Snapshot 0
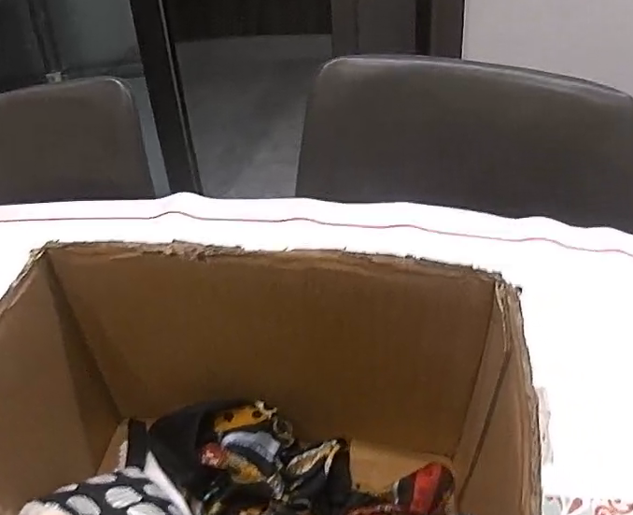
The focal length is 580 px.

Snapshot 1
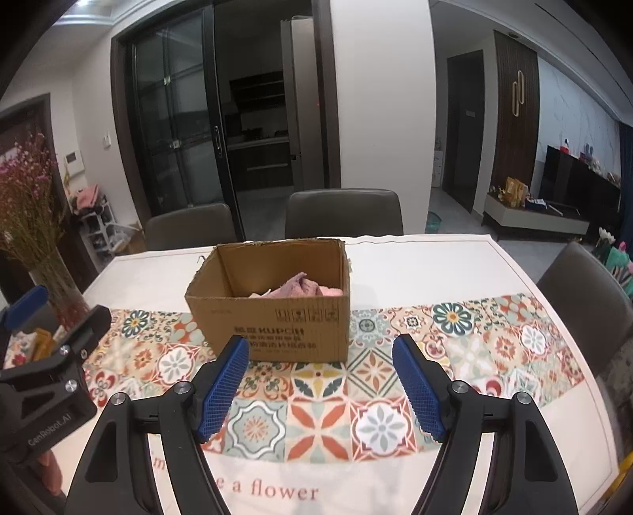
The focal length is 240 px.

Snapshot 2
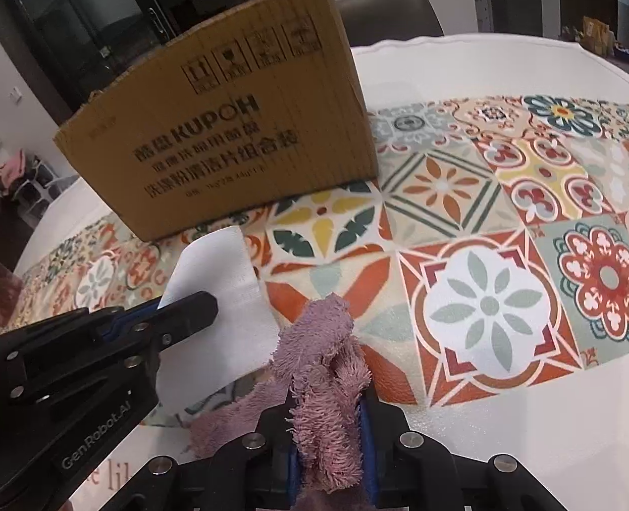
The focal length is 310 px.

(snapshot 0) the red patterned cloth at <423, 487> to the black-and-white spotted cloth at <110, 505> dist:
16.3 cm
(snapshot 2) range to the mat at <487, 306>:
14.9 cm
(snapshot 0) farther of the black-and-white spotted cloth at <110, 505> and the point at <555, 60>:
the point at <555, 60>
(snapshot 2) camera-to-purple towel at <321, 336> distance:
11.8 cm
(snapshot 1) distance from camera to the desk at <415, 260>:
60.5 cm
